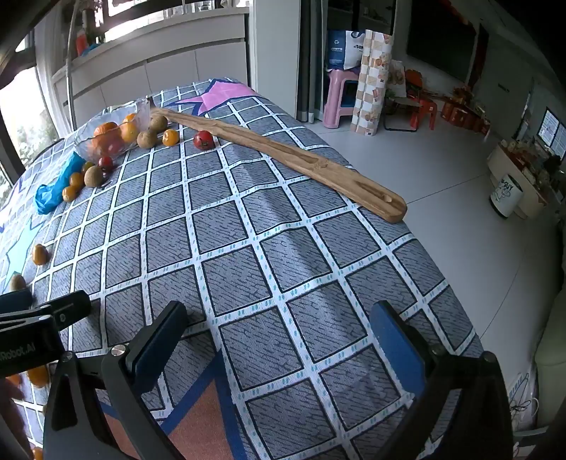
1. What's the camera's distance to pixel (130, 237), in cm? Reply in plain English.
The camera sees pixel (130, 237) at a depth of 14.2 centimeters.
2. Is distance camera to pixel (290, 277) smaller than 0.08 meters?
No
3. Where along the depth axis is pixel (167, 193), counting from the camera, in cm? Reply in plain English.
From where the picture was taken, pixel (167, 193) is about 16.9 centimeters away.
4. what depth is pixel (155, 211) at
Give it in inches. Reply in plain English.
The z-distance from the camera to pixel (155, 211) is 6.2 inches.
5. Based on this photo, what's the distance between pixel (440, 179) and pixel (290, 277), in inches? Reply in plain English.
Between pixel (440, 179) and pixel (290, 277), the distance is 60.3 inches.
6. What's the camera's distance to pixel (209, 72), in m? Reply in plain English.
Pixel (209, 72) sits 0.922 meters from the camera.
